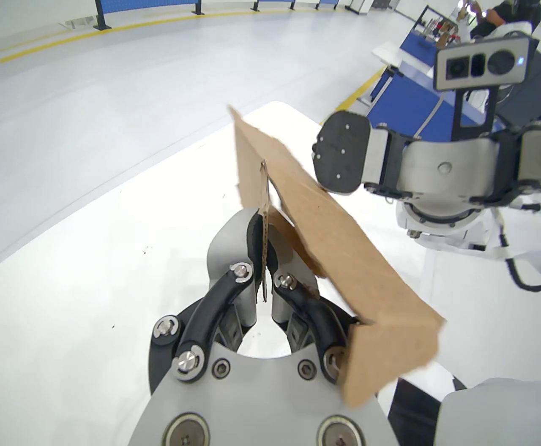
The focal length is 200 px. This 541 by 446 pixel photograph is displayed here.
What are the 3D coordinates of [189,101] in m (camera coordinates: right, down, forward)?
(-0.625, -1.082, 1.676)

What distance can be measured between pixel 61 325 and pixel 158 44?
2.875m

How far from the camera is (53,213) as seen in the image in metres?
0.963

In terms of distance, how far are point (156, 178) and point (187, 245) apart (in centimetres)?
15.7

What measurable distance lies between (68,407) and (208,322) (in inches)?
12.17

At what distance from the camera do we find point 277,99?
2.033 metres

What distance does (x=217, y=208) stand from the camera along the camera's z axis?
1.303 feet

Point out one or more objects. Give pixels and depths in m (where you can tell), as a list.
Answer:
- carton (338, 254)
- table (85, 296): 0.270 m

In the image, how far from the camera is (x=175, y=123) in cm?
149.9

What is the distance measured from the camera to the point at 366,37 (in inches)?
156.83

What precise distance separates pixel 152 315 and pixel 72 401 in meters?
0.129

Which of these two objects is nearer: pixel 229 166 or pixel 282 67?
pixel 229 166

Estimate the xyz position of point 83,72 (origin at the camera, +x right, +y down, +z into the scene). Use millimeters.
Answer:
(-1499, -1303, 1535)

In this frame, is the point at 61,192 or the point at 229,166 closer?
the point at 229,166

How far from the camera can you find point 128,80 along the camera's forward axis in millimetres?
1620

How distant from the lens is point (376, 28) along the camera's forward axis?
4.354m

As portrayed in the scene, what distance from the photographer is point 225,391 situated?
55 mm

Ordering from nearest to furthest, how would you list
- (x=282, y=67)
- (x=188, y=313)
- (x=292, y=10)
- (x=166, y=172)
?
(x=188, y=313)
(x=166, y=172)
(x=282, y=67)
(x=292, y=10)
